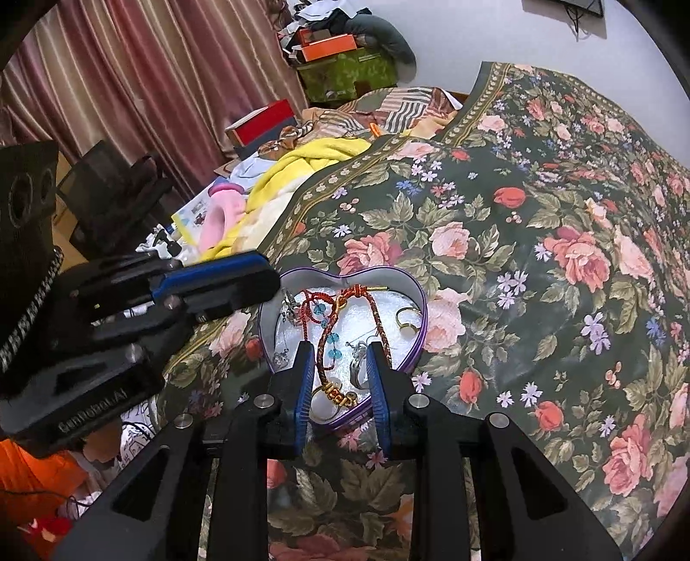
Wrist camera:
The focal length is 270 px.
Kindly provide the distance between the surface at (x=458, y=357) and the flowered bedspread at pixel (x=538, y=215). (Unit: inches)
5.1 inches

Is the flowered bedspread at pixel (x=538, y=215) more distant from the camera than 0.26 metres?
no

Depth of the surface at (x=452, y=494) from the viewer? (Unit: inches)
1.6 inches

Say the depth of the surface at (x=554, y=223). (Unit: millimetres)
150 millimetres

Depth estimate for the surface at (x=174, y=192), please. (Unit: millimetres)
1365 millimetres

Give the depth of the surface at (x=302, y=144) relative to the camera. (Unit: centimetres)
70.2 centimetres

